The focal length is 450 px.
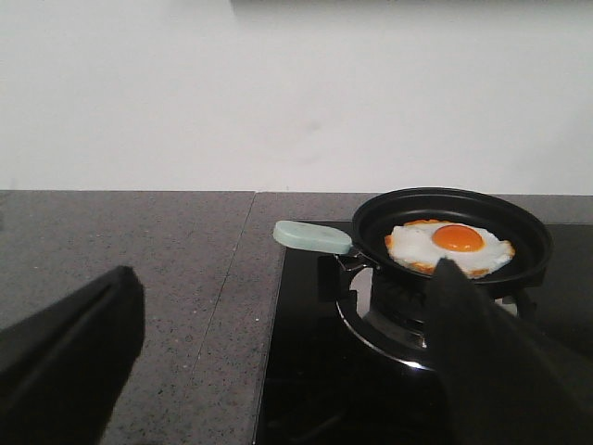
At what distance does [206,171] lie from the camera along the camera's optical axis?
0.686 m

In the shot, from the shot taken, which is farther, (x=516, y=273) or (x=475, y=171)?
(x=475, y=171)

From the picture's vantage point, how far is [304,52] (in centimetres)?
59.7

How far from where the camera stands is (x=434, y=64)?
0.595 meters

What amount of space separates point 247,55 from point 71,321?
0.567m

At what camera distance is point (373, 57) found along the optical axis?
0.596 meters

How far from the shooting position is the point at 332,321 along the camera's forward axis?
421 millimetres

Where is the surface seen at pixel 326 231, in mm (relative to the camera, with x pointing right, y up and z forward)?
(24, -24, 366)

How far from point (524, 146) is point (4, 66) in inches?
28.51

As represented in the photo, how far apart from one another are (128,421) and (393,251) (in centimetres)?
24.6

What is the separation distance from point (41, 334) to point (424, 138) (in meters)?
0.620

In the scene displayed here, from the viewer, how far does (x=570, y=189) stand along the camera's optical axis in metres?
0.666

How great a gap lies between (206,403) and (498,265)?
0.257 m

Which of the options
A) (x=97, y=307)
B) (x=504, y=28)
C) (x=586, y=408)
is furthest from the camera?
(x=504, y=28)

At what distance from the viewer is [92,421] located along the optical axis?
82 mm

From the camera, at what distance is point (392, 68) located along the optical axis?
0.600m

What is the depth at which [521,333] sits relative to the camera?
0.078 metres

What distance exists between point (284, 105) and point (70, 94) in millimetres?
298

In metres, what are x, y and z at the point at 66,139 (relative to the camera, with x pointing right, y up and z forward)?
(-0.339, 0.092, 0.672)

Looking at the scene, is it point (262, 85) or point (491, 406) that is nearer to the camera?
point (491, 406)

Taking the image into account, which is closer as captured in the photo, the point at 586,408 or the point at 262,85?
the point at 586,408

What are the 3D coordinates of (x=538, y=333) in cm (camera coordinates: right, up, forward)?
(4.1, -2.2, 7.8)

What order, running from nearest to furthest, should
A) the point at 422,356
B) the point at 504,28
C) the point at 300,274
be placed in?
the point at 422,356 → the point at 300,274 → the point at 504,28
